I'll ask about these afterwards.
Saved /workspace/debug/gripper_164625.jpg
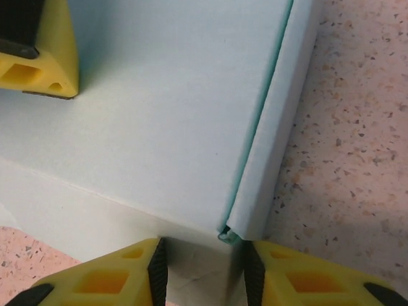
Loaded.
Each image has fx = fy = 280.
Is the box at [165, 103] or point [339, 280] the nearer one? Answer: Point [339, 280] sits closer.
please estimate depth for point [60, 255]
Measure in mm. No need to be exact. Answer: It's about 142 mm away.
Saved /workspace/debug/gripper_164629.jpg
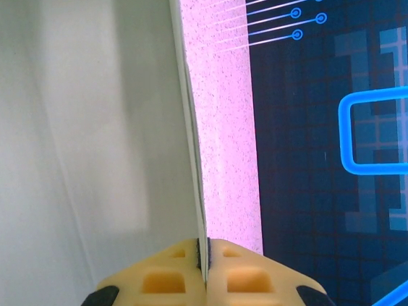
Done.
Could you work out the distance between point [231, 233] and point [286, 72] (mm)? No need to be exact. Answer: It comes to 292 mm.
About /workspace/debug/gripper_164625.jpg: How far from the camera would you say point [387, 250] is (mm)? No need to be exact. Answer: Point [387, 250] sits about 97 mm away.
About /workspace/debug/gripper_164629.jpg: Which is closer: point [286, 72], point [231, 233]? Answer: point [231, 233]
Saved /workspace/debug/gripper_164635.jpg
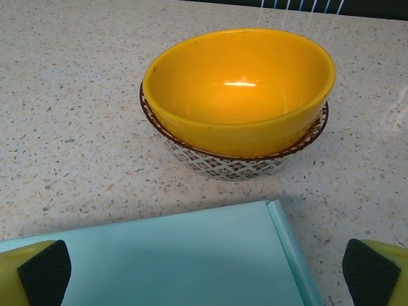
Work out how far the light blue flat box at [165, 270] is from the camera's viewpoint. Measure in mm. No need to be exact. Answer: That's 126 mm.
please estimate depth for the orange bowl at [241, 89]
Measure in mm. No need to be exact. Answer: About 208 mm from the camera.
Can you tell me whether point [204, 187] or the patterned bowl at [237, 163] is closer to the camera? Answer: That's the patterned bowl at [237, 163].
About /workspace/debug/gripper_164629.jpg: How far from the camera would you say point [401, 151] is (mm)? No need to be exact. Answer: That's 434 mm.
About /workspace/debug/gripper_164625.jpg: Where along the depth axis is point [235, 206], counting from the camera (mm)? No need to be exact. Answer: Roughly 79 mm.
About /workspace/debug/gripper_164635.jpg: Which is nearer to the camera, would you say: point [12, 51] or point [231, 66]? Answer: That would be point [231, 66].
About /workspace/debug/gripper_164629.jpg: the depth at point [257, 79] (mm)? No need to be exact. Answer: Around 516 mm.
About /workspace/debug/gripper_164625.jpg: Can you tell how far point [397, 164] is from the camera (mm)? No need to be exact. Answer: The camera is 103 mm from point [397, 164].
